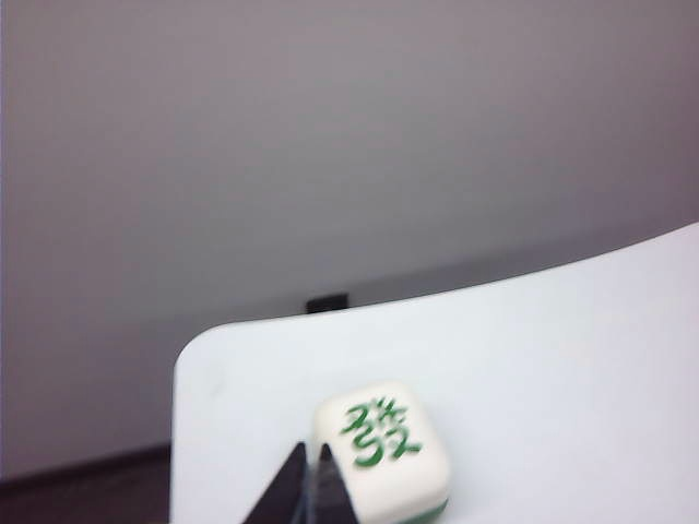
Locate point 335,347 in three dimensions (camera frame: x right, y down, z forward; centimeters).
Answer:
(-2.4, 8.8, 51.8)

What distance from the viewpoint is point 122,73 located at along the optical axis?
2.160 ft

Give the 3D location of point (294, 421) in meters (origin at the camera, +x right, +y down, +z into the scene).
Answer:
(-0.058, 0.143, 0.449)

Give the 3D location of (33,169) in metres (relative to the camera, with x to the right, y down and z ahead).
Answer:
(-0.459, -0.132, 0.703)

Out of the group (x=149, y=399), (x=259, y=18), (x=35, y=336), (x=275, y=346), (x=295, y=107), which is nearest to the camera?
(x=275, y=346)

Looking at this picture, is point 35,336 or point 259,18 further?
point 35,336

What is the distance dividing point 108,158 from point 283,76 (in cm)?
28.0

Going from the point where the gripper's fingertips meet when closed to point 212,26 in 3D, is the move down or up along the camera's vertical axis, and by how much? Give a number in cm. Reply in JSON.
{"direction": "up", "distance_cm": 34.8}

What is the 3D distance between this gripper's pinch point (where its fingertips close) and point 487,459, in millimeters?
360

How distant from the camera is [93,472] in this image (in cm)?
115.3

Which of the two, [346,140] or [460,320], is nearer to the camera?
[460,320]

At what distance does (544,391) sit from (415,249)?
0.555 metres

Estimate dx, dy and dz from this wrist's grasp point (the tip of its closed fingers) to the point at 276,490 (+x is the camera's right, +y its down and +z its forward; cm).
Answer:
(-0.4, -0.1, -1.3)

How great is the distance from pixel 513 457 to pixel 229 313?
684 millimetres

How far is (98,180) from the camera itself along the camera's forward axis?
0.740 metres

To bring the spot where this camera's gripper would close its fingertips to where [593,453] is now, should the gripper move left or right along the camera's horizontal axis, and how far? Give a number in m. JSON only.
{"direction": "right", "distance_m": 0.203}

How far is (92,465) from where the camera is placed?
1133 mm

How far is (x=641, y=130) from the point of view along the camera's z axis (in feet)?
3.139

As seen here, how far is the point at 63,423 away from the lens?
1.035 meters

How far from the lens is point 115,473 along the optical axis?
3.790 feet

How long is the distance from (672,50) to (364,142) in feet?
1.859

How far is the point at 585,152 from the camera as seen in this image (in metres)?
0.954

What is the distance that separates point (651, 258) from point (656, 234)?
0.636m

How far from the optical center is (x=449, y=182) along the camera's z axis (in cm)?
91.3

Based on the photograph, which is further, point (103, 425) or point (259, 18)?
point (103, 425)

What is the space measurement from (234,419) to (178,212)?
45.7 centimetres

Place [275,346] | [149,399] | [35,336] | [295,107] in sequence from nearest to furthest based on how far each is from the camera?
1. [275,346]
2. [295,107]
3. [35,336]
4. [149,399]
